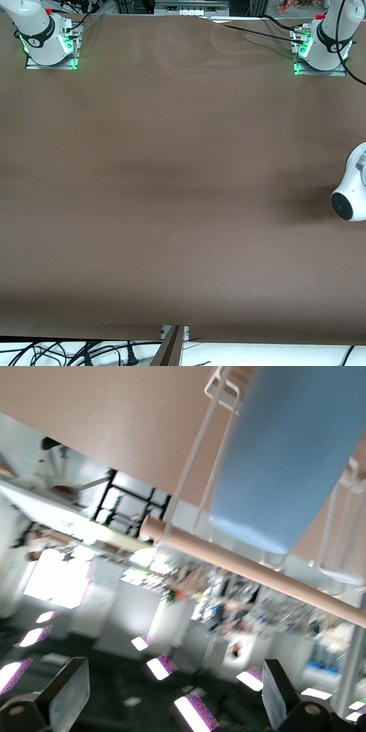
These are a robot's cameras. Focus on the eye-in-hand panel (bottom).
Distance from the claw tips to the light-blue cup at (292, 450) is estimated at 5.2 in.
